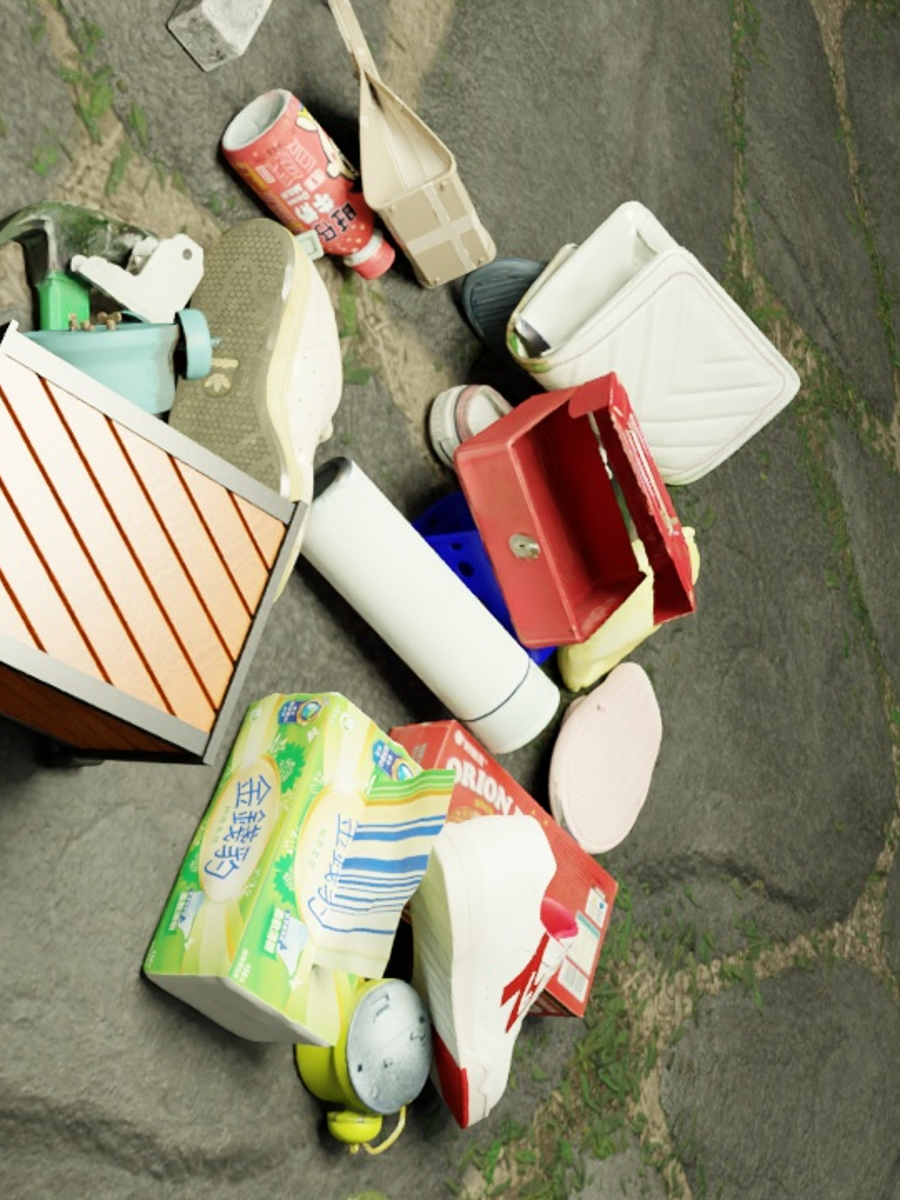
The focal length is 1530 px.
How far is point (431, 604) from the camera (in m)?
0.993
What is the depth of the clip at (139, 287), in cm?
89.0
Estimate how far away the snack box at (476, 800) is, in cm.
109.1
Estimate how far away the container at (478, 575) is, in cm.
111.1
